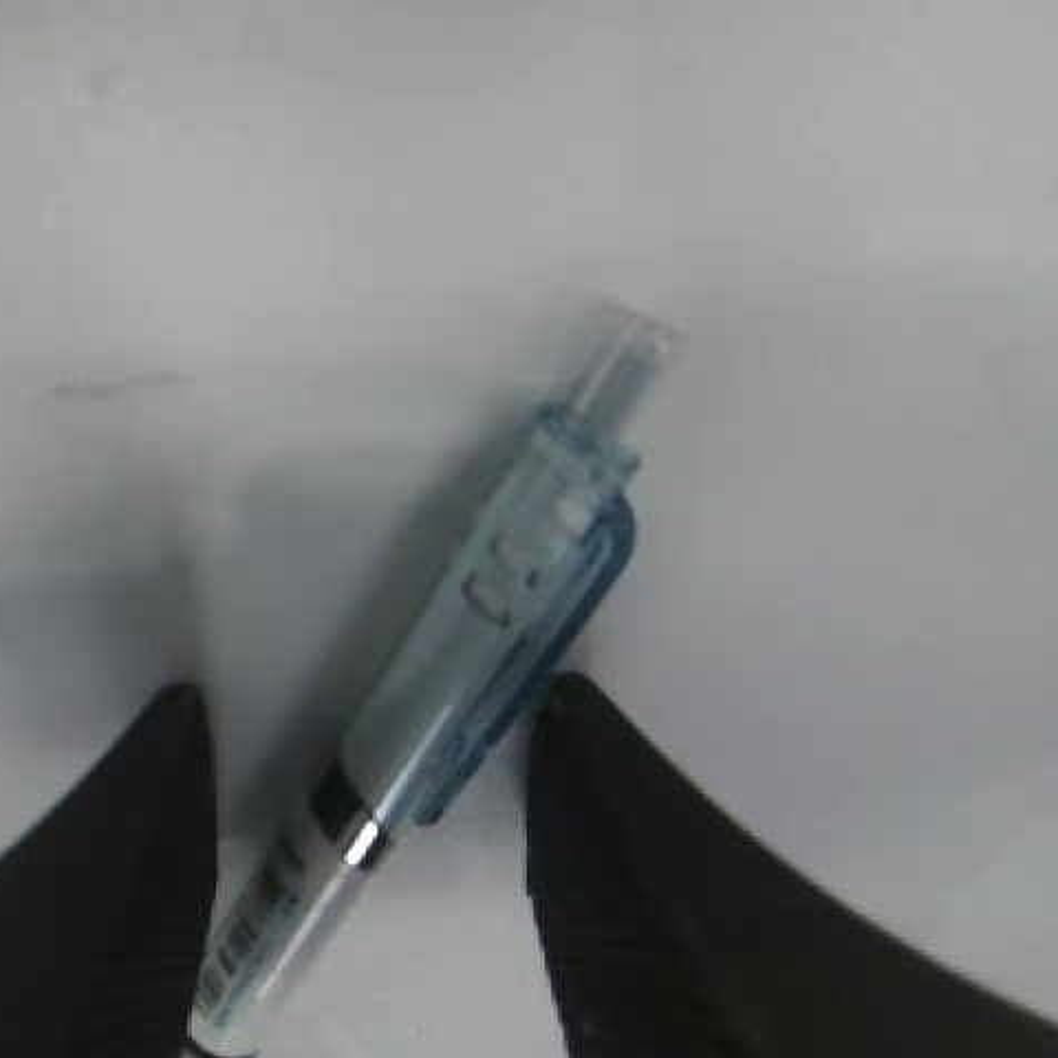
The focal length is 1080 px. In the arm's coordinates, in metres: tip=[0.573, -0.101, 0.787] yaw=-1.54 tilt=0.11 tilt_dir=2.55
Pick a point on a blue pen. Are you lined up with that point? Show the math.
Blue pen: at (488, 640)
Going straight down, the gripper lands at: (367, 714)
Error right in the picture ≈ 0.012 m
Error up in the picture ≈ 0.017 m
Picture right, in the arm's axes = (cos(yaw), sin(yaw)) = (cos(-1.54), sin(-1.54)) = (0.031, -1.000)
Picture up, in the arm's axes = (-sin(yaw), cos(yaw)) = (1.000, 0.031)
Move = error right · picture right + error up · picture up = 0.012 · (0.031, -1.000) + 0.017 · (1.000, 0.031) = (0.017, -0.011) m
Target = tip + move = (0.573, -0.101) + (0.017, -0.011) = (0.590, -0.112) m
Distance to move = √(0.017² + (-0.011)²) = 0.02025 m
Lined up (within 0.02 m)? 0.02025 ≥ 0.02, so no
